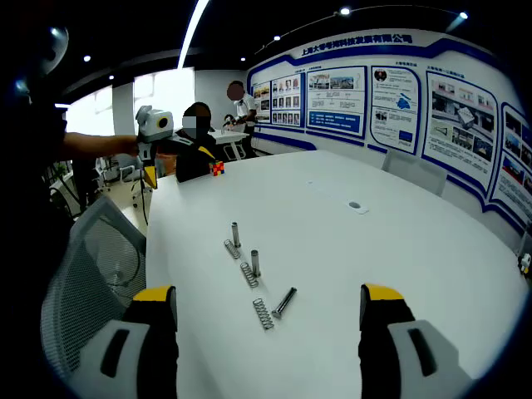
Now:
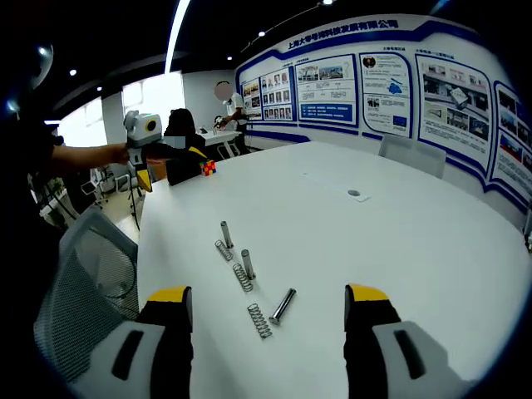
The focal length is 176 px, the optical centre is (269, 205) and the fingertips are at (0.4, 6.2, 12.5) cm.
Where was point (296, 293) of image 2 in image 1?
[297, 291]
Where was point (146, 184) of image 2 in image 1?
[152, 181]
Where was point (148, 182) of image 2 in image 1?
[154, 179]
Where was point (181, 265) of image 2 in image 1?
[188, 261]
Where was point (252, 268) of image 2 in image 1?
[258, 267]
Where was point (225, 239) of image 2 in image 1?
[234, 239]
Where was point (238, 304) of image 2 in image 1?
[244, 299]
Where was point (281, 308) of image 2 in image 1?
[283, 304]
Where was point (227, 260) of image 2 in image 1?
[235, 258]
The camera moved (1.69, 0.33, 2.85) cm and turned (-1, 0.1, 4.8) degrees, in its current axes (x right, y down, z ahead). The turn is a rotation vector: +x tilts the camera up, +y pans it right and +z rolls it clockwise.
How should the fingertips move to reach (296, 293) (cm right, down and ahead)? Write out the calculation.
Same point in image 1: (297, 291)
Lens distortion: small
Corrected for the turn = (297, 291) rotated by (1, -0.1, -4.8) degrees = (303, 285)
Disparity in y = 285 - 293 = -8 px, too small to triangulate
Depth by eye ≈ 23.4 cm
Right of the camera ≈ 4.0 cm
Down from the camera ≈ 12.9 cm
From the fingertips = (right, down, depth) - fingertips = (4.0, 12.9, 23.4) - (0.4, 6.2, 12.5) = (3.6, 6.7, 10.9) cm
Between the fingers? no
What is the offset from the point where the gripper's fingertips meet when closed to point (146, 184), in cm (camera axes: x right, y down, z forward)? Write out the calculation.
Same point in image 1: (152, 181)
Lens distortion: too large to triangulate
Depth by eye ≈ 24.6 cm
Right of the camera ≈ -20.9 cm
Down from the camera ≈ -3.6 cm
From the fingertips = (right, down, depth) - fingertips = (-20.9, -3.6, 24.6) - (0.4, 6.2, 12.5) = (-21.3, -9.8, 12.1) cm
Between the fingers? no
